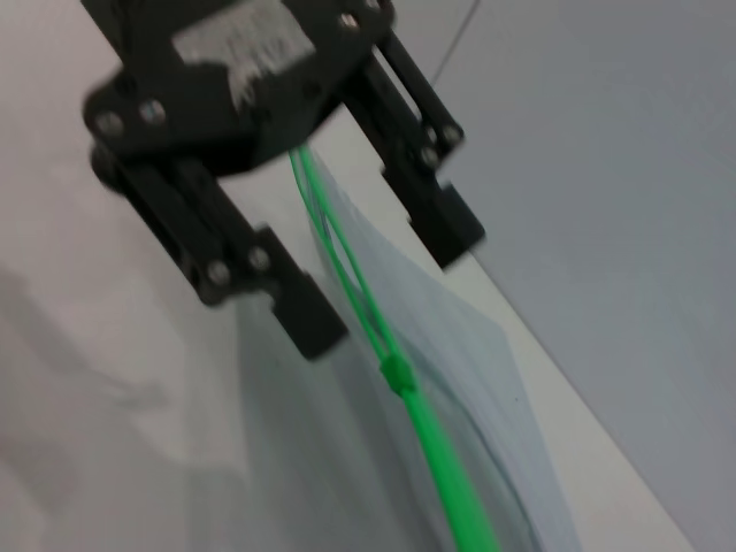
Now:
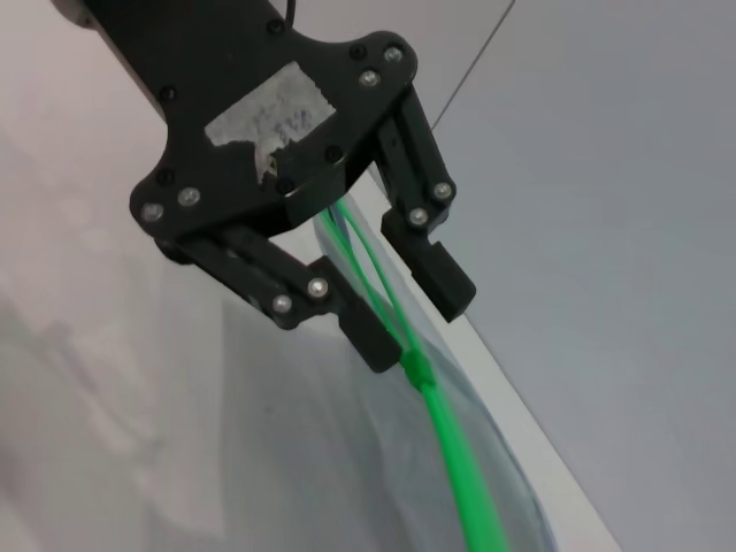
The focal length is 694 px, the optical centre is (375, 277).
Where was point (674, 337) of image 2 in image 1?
[698, 270]
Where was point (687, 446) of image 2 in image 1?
[714, 384]
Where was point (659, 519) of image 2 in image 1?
[686, 462]
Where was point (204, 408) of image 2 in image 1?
[202, 357]
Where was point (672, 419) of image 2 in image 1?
[697, 356]
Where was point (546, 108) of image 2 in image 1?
[555, 37]
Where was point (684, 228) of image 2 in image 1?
[706, 152]
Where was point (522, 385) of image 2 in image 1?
[537, 333]
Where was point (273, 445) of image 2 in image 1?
[276, 394]
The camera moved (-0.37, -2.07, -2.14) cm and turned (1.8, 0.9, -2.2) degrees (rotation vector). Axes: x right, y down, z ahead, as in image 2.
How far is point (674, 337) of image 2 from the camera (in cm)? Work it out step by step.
Same point in image 1: (698, 270)
Lens distortion: small
Corrected for the turn = (698, 270) rotated by (-1.8, -0.9, 2.2) degrees = (685, 304)
Disparity in y = 304 - 337 = -33 px
Pixels from centre = 304 - 277 = 27 px
Depth = (focal length * move down - pixels from centre * move ahead) / disparity = (694 * (-2.07) - 27 * (-2.14)) / (-33) = (-1436.58 - (-57.78)) / (-33) = -1378.8 / (-33) = 41.8 cm
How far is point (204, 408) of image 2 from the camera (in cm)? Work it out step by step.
Same point in image 1: (202, 357)
Lens distortion: small
Corrected for the turn = (202, 357) rotated by (-1.8, -0.9, 2.2) degrees = (186, 373)
Disparity in y = 373 - 408 = -35 px
Pixels from centre = 373 - 277 = 96 px
Depth = (focal length * move down - pixels from centre * move ahead) / disparity = (694 * (-2.07) - 96 * (-2.14)) / (-35) = (-1436.58 - (-205.44)) / (-35) = -1231.14 / (-35) = 35.2 cm
